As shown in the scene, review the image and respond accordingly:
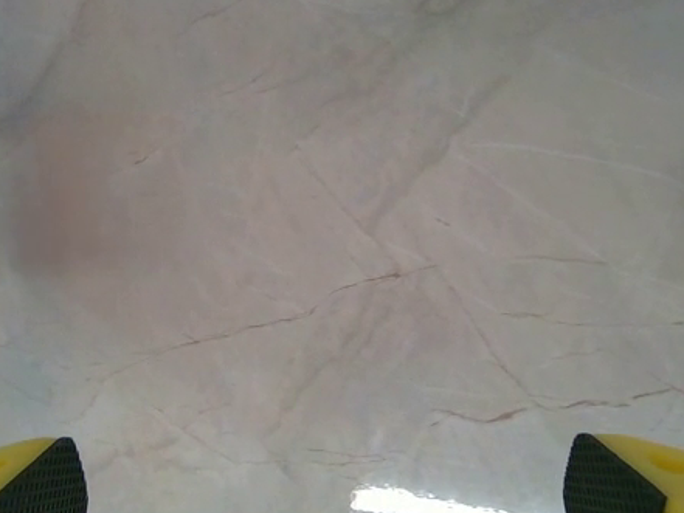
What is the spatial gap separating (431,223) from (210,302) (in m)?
0.099

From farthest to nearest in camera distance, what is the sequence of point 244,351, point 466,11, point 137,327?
point 137,327
point 244,351
point 466,11

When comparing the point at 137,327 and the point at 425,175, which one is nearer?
the point at 425,175

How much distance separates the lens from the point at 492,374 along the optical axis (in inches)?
7.36

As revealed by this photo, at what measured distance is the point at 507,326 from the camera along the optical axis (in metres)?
0.183

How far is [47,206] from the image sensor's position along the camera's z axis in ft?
0.956

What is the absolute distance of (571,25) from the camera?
166mm

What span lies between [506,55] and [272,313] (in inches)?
4.71

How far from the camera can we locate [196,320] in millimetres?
247

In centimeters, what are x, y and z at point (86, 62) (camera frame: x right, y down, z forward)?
(-11.6, -8.8, 26.8)

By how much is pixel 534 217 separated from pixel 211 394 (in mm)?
145

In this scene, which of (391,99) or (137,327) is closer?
(391,99)

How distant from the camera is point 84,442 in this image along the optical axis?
0.292 metres

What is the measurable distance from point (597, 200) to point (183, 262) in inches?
6.20

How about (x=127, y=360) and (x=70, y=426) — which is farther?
(x=70, y=426)

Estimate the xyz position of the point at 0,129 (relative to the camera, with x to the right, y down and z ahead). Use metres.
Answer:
(-0.178, -0.066, 0.306)

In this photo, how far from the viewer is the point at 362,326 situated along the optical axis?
0.208 m

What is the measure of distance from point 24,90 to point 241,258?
158 millimetres

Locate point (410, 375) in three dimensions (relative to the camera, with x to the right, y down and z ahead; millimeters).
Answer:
(22, 39, 201)

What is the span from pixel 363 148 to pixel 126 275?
0.129 metres

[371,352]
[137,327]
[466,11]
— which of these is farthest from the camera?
[137,327]

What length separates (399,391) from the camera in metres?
0.203

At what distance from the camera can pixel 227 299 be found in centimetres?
23.8
